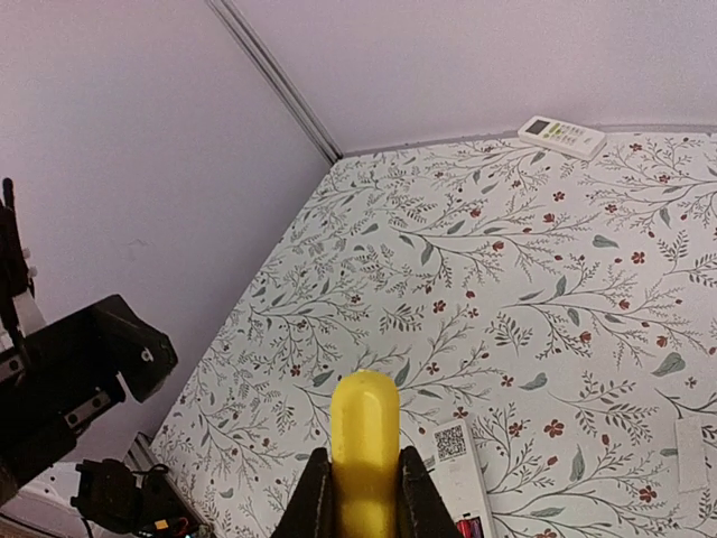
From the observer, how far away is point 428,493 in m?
0.068

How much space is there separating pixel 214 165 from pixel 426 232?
0.423 meters

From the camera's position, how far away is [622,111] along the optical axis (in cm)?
44.8

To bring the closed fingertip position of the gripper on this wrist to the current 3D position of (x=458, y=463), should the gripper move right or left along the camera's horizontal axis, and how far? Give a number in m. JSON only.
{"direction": "right", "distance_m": 0.083}

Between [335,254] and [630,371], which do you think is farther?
[335,254]

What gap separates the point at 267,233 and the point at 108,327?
0.602 metres

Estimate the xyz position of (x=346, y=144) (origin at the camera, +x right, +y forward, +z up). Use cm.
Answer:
(-3.0, 83.5, 27.8)

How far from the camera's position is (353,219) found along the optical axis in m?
0.650

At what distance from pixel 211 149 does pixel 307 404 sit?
1.638 feet

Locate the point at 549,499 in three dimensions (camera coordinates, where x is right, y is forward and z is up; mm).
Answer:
(155, 247, -190)

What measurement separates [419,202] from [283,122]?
393 mm

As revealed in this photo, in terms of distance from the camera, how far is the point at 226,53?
2.160 feet

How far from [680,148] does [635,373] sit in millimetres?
327

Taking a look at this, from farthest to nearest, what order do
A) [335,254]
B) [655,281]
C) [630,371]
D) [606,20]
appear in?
[335,254] > [606,20] > [655,281] > [630,371]

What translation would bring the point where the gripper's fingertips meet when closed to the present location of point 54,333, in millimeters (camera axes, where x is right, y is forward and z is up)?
(-173, 72, 15)

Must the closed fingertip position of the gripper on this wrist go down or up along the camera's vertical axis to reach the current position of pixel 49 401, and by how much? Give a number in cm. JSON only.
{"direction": "down", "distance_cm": 2.4}

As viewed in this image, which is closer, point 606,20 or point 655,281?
point 655,281

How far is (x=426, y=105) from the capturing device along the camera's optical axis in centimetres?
64.6

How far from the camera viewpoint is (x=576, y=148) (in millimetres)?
454

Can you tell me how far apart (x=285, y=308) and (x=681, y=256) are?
1.777 feet

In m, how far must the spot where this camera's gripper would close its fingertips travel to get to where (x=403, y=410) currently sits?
0.303

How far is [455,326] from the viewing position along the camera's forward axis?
1.344ft

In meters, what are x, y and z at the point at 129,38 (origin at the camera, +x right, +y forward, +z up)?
(-0.409, 0.508, 0.404)

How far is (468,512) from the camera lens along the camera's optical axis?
25.9cm

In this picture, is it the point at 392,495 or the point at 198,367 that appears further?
the point at 198,367

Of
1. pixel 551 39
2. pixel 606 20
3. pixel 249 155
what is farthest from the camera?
pixel 249 155

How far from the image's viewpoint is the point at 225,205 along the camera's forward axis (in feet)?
2.307
